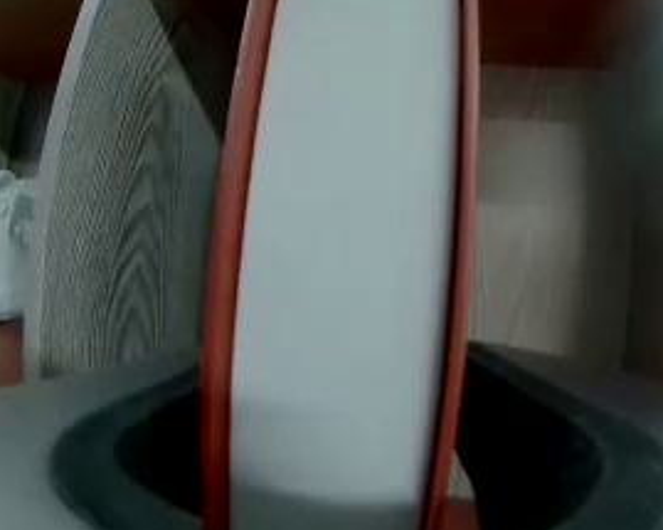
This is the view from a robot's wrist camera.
Operator: Give me the depth of the upright book seen at <341, 136>.
[a] 7.3 cm [b] 5.0 cm
Robot: b
Operator: Give me the depth of the spot at pixel <545, 326>.
[a] 33.5 cm [b] 19.6 cm
Robot: b
Operator: Give me the depth of the spot at pixel <28, 168>.
[a] 105.4 cm [b] 31.8 cm [c] 57.9 cm [d] 191.7 cm
Robot: b
Operator: Give me the depth of the spot at pixel <144, 112>.
[a] 14.7 cm [b] 33.8 cm [c] 22.3 cm [d] 51.4 cm
Robot: a
Operator: Give me the depth of the spot at pixel <629, 168>.
[a] 9.0 cm [b] 17.0 cm [c] 4.8 cm [d] 32.1 cm
Robot: b
Operator: Give me the depth of the spot at pixel <65, 149>.
[a] 11.8 cm [b] 3.2 cm [c] 6.2 cm [d] 22.4 cm
Robot: a
